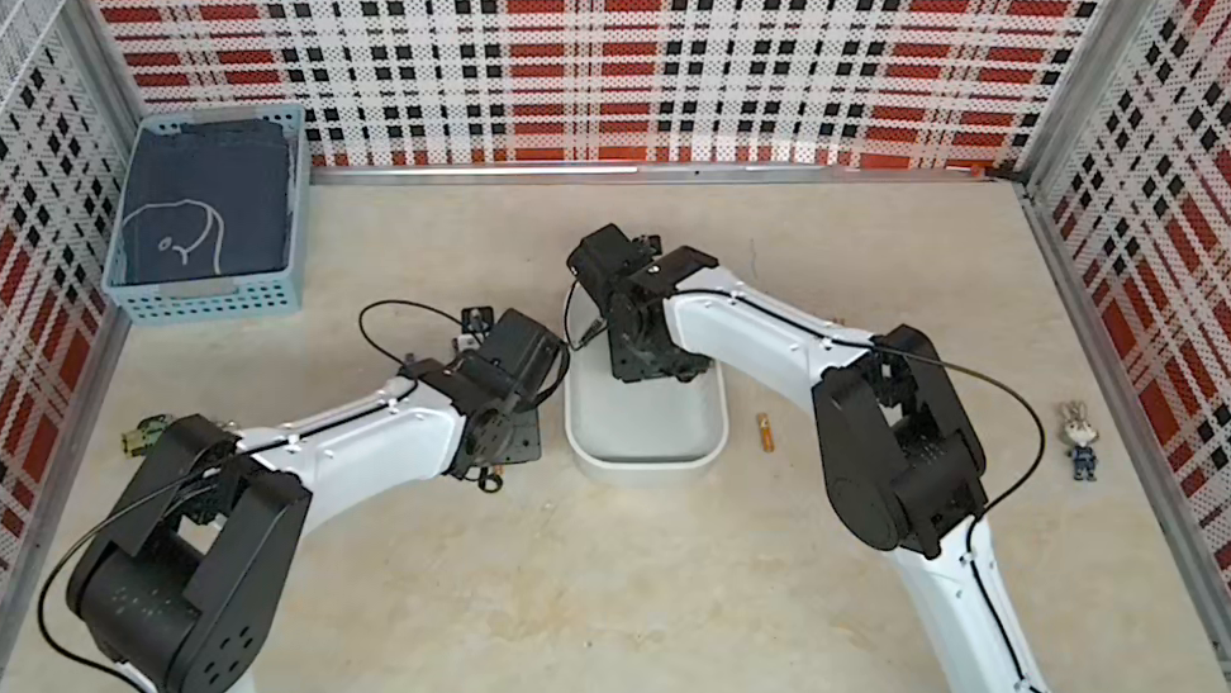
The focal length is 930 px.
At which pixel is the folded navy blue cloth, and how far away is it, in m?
(205, 199), 1.098 m
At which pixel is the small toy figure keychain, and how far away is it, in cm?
(1077, 432), 96.2 cm
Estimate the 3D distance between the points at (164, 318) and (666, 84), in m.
0.678
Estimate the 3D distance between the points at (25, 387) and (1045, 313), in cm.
115.0
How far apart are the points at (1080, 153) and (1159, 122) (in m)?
0.157
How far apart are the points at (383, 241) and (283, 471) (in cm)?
66.3
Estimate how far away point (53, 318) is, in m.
1.039
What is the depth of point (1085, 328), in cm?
111.8
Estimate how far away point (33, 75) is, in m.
1.008
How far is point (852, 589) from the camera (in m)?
0.888
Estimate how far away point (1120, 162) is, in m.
1.108
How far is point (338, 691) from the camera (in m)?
0.838
